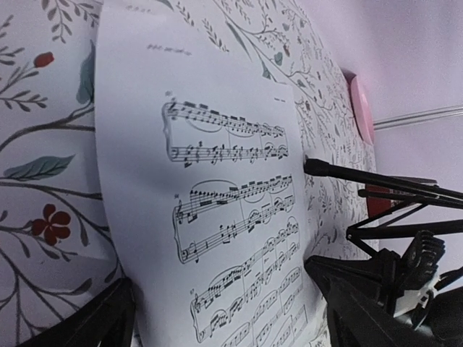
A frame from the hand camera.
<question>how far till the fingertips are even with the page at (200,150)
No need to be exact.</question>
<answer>~7 cm</answer>
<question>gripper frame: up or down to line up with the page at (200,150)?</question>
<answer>up</answer>
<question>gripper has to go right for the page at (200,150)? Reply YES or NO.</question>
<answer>NO</answer>
